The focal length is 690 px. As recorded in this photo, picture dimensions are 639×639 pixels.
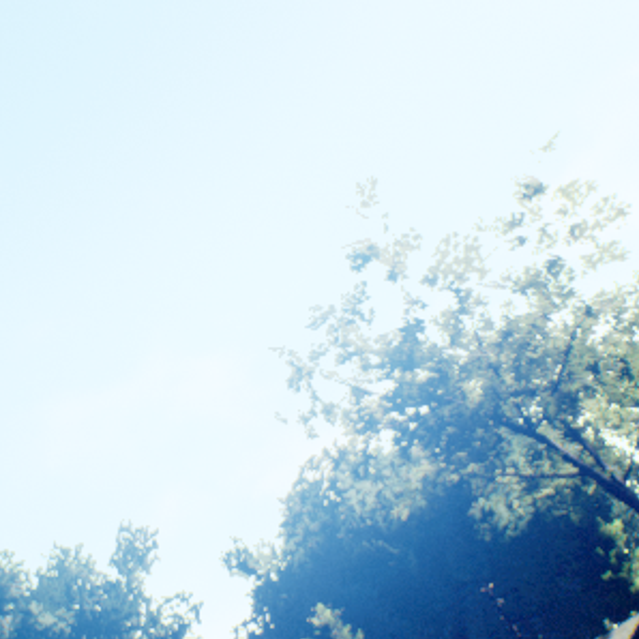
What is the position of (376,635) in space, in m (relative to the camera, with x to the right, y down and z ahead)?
(5.33, 34.70, 76.62)

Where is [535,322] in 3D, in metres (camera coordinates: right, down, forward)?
(8.67, 0.29, 31.10)

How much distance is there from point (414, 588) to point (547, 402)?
49.8m

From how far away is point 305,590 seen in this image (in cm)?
7788

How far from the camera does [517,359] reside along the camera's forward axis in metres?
26.4

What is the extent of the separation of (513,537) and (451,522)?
276 inches

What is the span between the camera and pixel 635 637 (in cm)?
5274

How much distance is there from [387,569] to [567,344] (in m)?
50.9

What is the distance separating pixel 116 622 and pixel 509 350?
33397mm

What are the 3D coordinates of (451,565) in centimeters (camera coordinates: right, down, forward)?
(1344, 2725, 7877)

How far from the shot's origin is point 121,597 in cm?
4562

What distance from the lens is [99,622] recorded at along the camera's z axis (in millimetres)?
45647

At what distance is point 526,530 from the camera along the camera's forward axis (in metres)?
71.1

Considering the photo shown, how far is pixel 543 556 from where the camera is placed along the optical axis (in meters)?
74.4

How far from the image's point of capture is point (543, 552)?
73361 mm

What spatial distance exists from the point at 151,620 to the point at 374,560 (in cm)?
3279

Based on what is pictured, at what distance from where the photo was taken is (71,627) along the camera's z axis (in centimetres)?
4633
